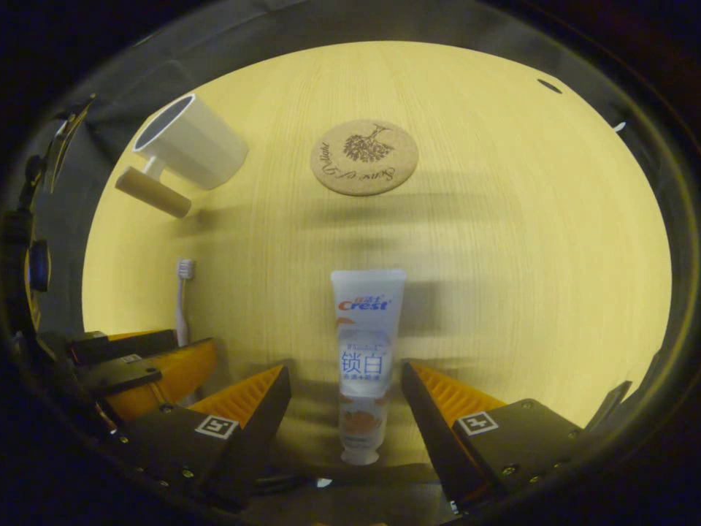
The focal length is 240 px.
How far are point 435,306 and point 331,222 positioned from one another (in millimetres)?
94

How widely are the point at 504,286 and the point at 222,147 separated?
24.6 centimetres

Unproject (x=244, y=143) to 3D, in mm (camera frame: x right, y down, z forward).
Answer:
(-99, -130, 179)

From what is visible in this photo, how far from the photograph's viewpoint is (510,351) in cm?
12.7

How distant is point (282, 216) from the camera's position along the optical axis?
0.166 meters

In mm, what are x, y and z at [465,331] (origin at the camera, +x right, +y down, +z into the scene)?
(76, 50, 135)

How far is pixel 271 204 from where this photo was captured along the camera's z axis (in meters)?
0.170

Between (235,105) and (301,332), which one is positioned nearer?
(301,332)

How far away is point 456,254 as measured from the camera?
143 mm

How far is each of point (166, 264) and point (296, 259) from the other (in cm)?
15.1

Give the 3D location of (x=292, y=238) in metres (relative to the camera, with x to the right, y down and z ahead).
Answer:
(-0.041, -0.020, 0.162)

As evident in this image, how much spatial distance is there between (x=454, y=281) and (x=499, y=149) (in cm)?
13.7

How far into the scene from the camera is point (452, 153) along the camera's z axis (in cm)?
15.2

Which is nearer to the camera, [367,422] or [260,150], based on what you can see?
[367,422]

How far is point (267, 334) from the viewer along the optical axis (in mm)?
156

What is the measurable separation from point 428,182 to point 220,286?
18.3 centimetres

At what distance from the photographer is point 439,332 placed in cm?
13.8

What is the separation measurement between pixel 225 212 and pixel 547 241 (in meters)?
0.263

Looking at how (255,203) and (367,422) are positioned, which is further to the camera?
(255,203)

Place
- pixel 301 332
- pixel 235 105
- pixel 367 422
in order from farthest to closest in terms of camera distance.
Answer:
1. pixel 235 105
2. pixel 301 332
3. pixel 367 422

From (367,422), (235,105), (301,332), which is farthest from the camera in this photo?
(235,105)

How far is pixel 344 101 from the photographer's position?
0.577 ft

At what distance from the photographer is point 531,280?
13.1 cm
